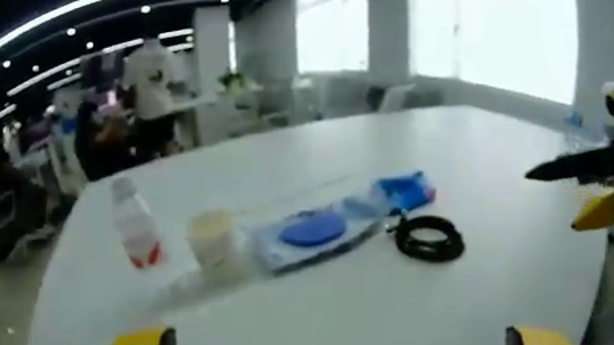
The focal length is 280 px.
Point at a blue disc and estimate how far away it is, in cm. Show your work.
Pixel: (317, 228)
Endpoints: (279, 238), (345, 221)
Apparent span = √((345 - 279)² + (238 - 221)²) = 68 px
Physical span ≈ 10.9 cm
Depth = focal length × physical span / apparent span = 280 × 10.9 / 68 = 44.9 cm
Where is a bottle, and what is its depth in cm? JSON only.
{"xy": [136, 228], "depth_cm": 26.1}
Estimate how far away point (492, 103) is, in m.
2.086
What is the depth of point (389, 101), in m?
1.457
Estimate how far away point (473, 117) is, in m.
1.434
